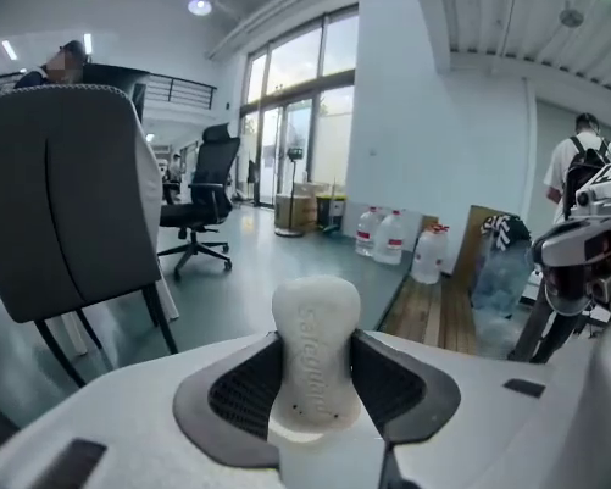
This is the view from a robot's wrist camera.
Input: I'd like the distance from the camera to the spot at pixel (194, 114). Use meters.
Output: 3.830 m or so.
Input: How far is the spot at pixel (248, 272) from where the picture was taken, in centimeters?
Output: About 132.9 cm from the camera.
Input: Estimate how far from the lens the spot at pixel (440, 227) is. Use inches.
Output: Somewhere near 56.6 in.
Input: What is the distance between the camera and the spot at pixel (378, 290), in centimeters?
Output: About 123.7 cm from the camera.
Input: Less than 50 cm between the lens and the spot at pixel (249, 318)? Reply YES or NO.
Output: NO
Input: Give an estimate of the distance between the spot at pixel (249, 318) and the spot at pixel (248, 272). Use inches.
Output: They're about 19.6 in apart.
